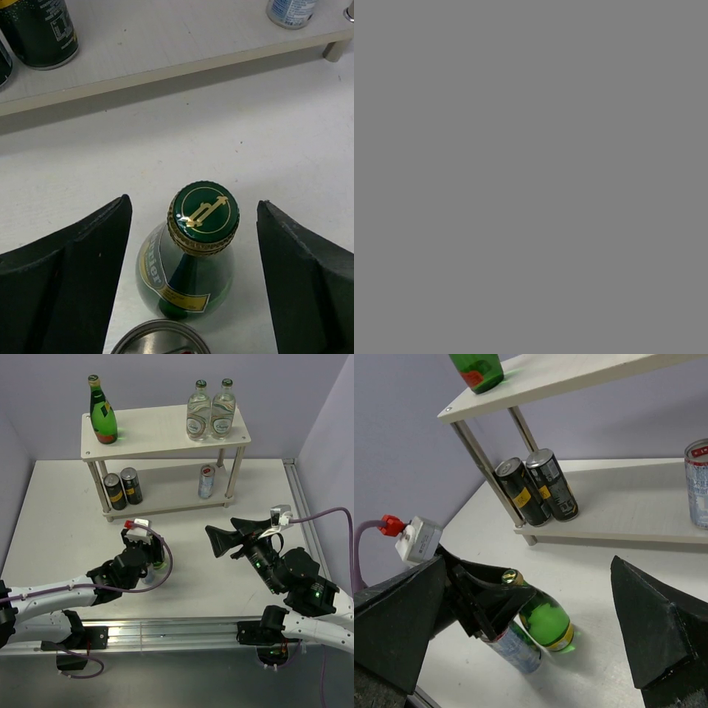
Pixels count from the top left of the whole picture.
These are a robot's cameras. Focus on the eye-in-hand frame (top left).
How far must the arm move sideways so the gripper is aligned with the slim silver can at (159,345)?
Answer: Left 0.014 meters.
